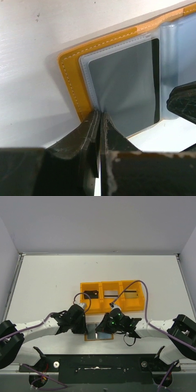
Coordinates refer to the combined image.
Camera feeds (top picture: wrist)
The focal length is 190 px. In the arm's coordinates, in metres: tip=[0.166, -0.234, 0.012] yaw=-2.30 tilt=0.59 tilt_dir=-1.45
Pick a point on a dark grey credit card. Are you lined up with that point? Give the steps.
Dark grey credit card: pixel (124, 86)
Going straight down, the gripper lands at: (97, 111)
Gap right in the picture: about 0.020 m
Gap up in the picture: about 0.022 m
Picture right, in the arm's axes = (cos(yaw), sin(yaw)) = (cos(-2.30), sin(-2.30)) = (-0.666, -0.746)
Picture up, in the arm's axes = (-sin(yaw), cos(yaw)) = (0.746, -0.666)
Move = gap right * picture right + gap up * picture up = 0.020 * (-0.666, -0.746) + 0.022 * (0.746, -0.666) = (0.003, -0.030) m
Target = tip + move = (0.166, -0.234) + (0.003, -0.030) = (0.169, -0.264) m
Length of the move = sqrt(0.003^2 + (-0.030)^2) = 0.030 m
Lined up (within 0.02 m)? 0.030 >= 0.02, so no
